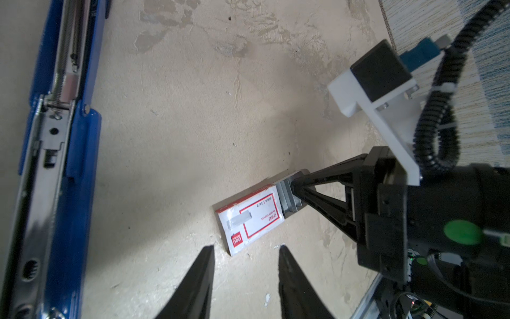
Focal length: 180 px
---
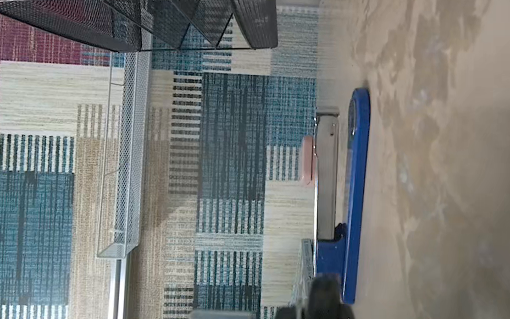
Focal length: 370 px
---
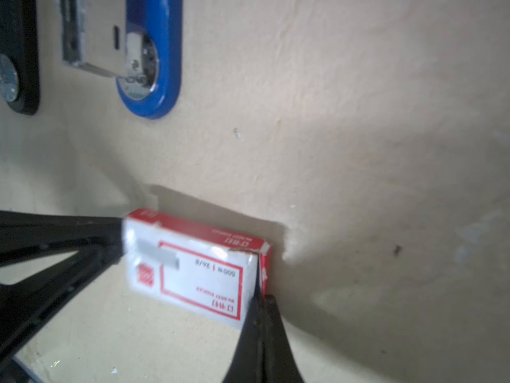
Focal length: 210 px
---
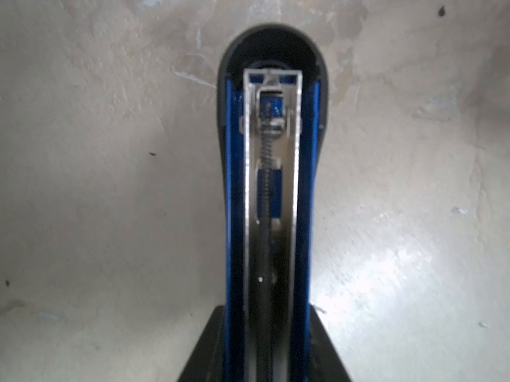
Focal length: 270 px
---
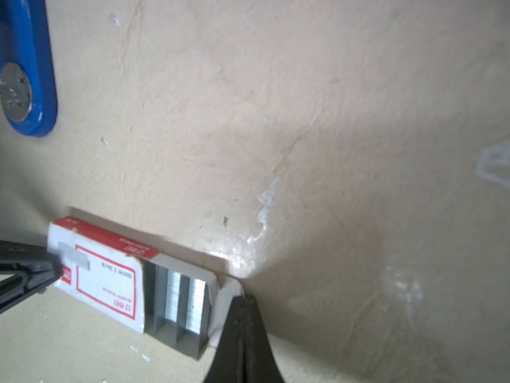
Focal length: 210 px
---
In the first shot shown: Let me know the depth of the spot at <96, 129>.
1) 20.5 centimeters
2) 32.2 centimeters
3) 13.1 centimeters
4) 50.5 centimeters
3

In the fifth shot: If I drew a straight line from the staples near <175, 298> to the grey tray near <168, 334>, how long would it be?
1.9 centimeters

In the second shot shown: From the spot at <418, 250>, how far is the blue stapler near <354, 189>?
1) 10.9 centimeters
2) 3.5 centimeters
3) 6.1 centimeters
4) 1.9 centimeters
1

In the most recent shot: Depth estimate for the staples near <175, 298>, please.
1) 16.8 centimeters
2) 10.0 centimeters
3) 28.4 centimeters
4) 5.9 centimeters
2

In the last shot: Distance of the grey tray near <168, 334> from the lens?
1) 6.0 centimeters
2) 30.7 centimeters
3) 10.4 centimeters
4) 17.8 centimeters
3

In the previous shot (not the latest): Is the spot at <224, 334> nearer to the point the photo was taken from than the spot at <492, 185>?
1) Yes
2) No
1

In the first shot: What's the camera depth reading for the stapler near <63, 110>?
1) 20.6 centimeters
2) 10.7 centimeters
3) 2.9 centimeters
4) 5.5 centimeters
2

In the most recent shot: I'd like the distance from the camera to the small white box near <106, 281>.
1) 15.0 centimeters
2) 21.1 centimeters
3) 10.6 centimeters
3

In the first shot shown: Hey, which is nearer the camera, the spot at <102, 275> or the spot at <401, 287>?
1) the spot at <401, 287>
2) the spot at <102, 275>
2

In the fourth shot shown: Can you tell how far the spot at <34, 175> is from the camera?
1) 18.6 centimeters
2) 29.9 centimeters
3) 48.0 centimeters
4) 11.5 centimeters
4

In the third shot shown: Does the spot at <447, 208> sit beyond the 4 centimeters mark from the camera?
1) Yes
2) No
1

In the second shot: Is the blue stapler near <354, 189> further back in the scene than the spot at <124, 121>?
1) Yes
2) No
2

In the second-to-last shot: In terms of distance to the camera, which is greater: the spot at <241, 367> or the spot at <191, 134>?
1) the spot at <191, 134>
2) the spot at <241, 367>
1

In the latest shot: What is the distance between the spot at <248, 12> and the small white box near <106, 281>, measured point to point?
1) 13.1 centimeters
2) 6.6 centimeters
1

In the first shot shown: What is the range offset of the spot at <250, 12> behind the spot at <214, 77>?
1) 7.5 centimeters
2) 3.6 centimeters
2

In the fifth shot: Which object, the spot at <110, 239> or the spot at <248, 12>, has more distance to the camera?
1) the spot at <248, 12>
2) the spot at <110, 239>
2

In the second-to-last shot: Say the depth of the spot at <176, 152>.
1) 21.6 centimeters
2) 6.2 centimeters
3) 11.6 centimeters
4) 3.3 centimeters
3

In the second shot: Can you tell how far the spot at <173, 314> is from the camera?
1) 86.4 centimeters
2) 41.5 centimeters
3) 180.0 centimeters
1

